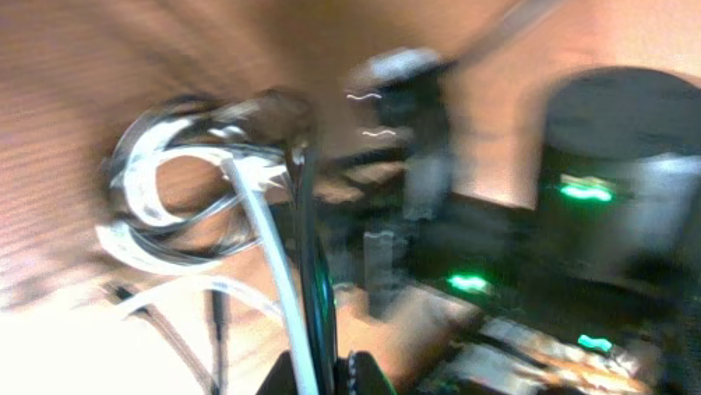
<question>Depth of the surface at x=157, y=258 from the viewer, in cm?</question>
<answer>26.3 cm.</answer>
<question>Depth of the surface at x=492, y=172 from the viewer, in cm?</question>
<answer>55.6 cm.</answer>
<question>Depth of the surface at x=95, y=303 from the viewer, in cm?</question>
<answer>23.9 cm.</answer>
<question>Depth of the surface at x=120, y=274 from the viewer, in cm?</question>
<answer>24.8 cm.</answer>
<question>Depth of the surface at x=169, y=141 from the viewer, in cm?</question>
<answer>26.9 cm.</answer>
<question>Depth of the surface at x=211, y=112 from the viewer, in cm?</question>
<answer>28.9 cm.</answer>
